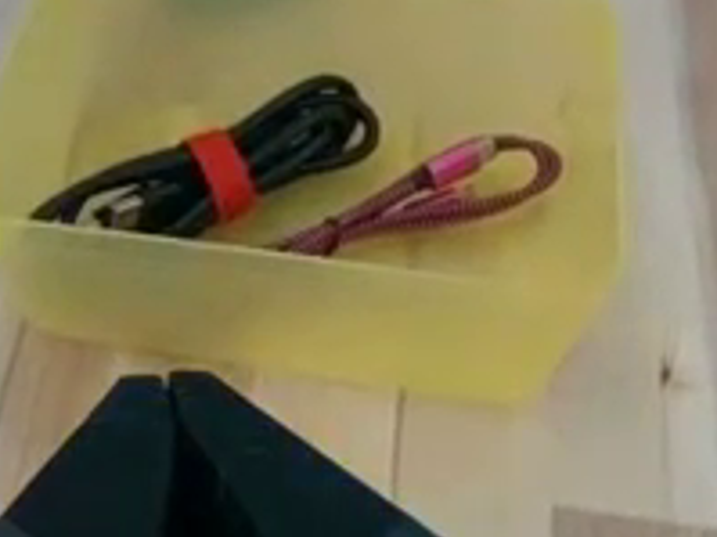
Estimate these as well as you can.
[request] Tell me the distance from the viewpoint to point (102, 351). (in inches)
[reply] About 14.7 in
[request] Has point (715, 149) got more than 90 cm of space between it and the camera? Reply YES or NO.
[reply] NO
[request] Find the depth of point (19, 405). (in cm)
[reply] About 35.8 cm
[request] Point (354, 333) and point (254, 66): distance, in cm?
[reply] About 12.5 cm
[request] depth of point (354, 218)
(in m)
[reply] About 0.397 m
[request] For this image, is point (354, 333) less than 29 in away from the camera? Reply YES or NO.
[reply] YES
